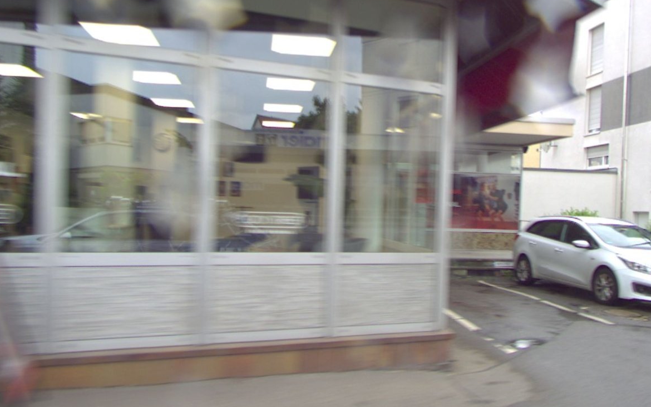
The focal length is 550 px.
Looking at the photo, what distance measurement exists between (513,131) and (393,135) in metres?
8.09

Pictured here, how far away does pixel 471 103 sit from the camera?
25.2 ft

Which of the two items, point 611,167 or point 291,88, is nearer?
point 291,88

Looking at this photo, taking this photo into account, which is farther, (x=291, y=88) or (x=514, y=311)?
(x=514, y=311)

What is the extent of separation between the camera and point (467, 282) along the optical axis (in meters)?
11.3

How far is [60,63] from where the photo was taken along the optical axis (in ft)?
12.9

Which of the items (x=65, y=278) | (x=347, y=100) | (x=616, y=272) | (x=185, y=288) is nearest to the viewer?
(x=65, y=278)

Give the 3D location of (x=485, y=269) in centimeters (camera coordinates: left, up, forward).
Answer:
(-387, -154, 1338)

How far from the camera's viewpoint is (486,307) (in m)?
8.40

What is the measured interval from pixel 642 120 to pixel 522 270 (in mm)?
16117

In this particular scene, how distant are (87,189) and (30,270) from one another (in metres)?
2.56

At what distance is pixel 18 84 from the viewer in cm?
841

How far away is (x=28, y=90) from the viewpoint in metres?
8.81

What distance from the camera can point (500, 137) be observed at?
50.2ft

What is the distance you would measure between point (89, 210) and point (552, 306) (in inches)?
276

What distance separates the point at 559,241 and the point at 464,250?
4252mm

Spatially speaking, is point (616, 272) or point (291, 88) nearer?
point (291, 88)

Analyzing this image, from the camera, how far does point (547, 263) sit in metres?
11.1

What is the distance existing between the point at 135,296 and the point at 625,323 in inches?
264

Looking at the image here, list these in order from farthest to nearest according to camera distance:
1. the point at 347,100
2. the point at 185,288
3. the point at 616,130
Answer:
the point at 616,130 → the point at 347,100 → the point at 185,288

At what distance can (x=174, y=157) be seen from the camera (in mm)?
10304

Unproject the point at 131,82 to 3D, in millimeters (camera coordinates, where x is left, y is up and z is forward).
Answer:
(2257, 1351, 6431)

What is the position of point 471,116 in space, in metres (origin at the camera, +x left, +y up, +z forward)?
(-2.01, 1.15, 7.67)
